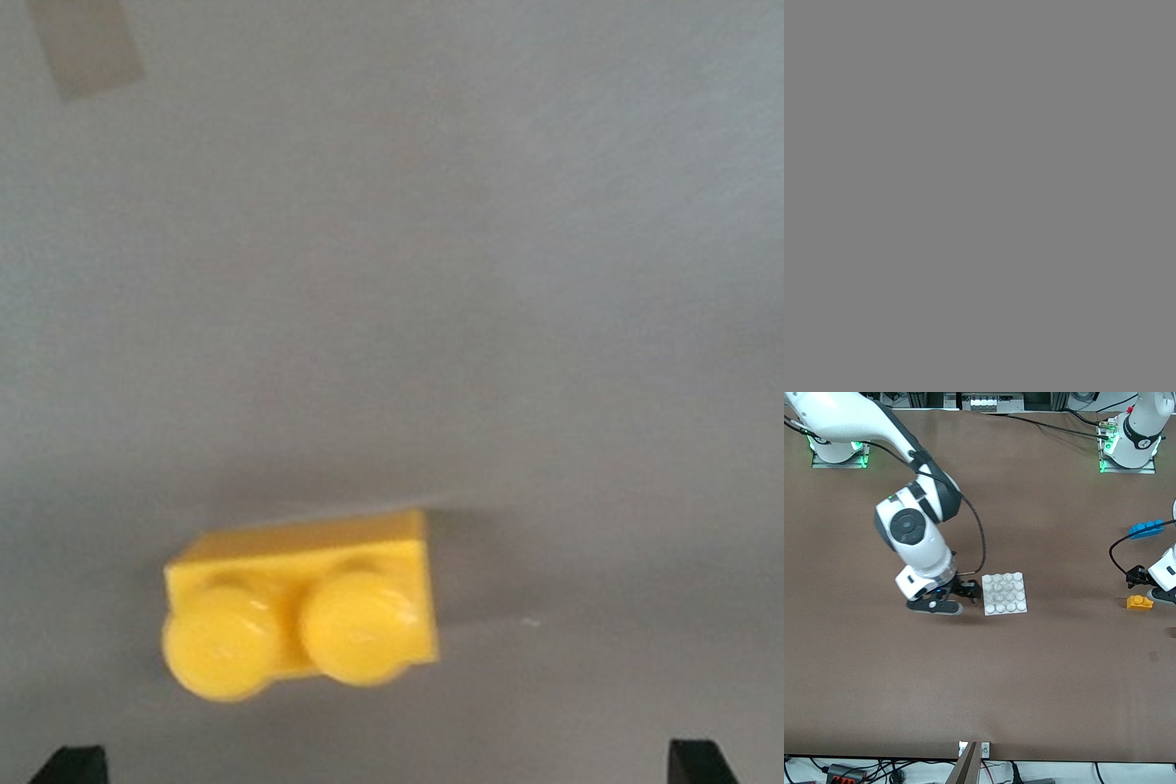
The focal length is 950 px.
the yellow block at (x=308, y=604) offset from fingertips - left: 2cm, up: 1cm, forward: 6cm
